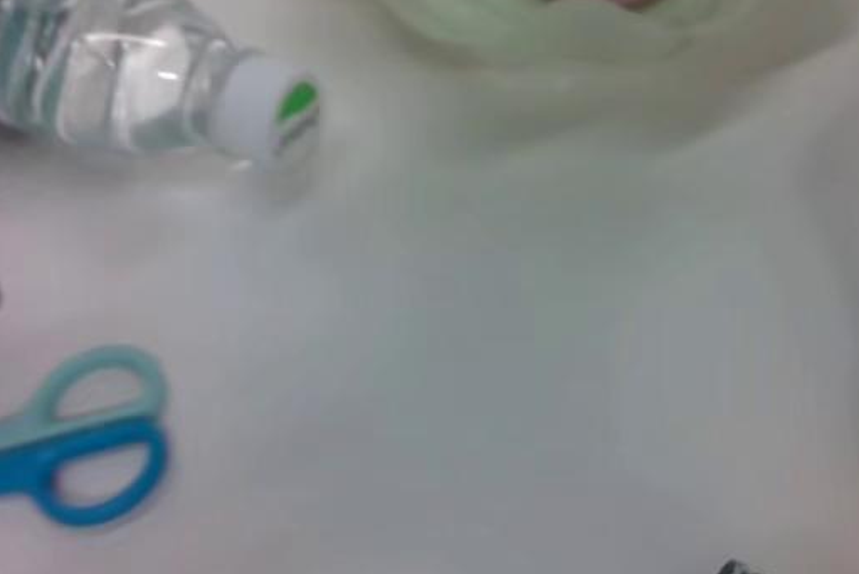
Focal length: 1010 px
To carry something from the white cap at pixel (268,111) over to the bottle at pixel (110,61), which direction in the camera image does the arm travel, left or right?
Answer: Left.
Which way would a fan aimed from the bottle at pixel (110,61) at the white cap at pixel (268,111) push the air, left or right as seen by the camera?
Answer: Right.
